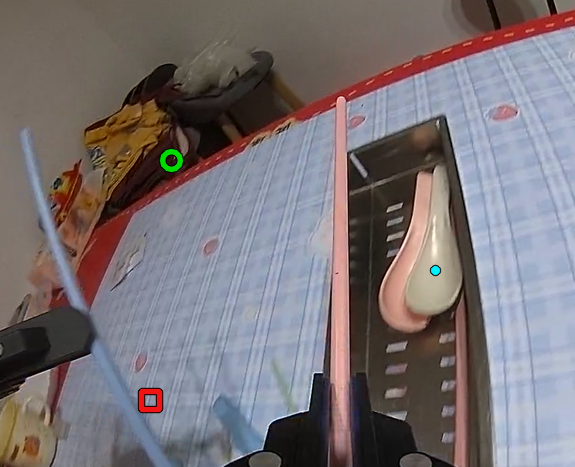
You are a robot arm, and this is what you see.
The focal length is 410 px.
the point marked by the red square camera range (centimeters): 38.2
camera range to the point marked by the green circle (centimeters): 95.0
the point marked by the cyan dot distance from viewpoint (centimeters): 24.6
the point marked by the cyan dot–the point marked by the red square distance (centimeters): 31.4
